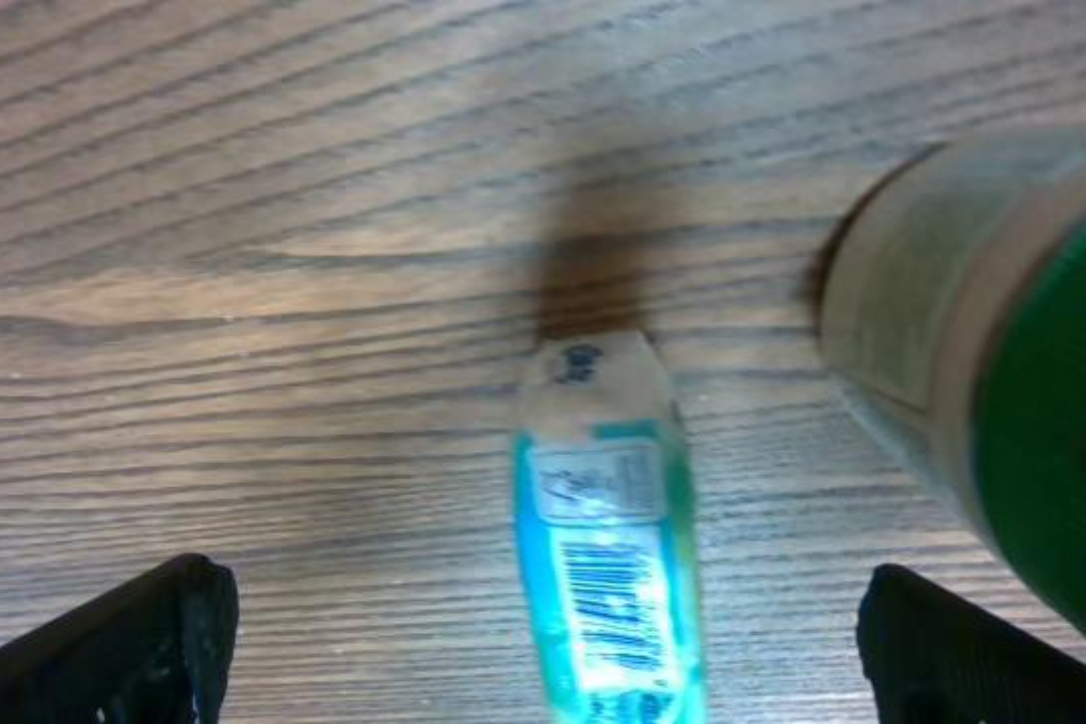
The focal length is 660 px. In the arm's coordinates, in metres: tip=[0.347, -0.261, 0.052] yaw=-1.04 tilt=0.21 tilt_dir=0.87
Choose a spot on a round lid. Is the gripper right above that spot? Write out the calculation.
Round lid: at (1076, 413)
Spot straight below the gripper: (537, 573)
Gap right in the picture ≈ 0.055 m
Gap up in the picture ≈ 0.036 m
Picture right, in the arm's axes = (cos(yaw), sin(yaw)) = (cos(-1.04), sin(-1.04)) = (0.506, -0.862)
Picture up, in the arm's axes = (-sin(yaw), cos(yaw)) = (0.862, 0.506)
Move = gap right * picture right + gap up * picture up = 0.055 * (0.506, -0.862) + 0.036 * (0.862, 0.506) = (0.059, -0.029) m
Target = tip + move = (0.347, -0.261) + (0.059, -0.029) = (0.406, -0.290) m
Distance to move = sqrt(0.059^2 + (-0.029)^2) = 0.066 m
Lined up (within 0.02 m)? 0.066 >= 0.02, so no
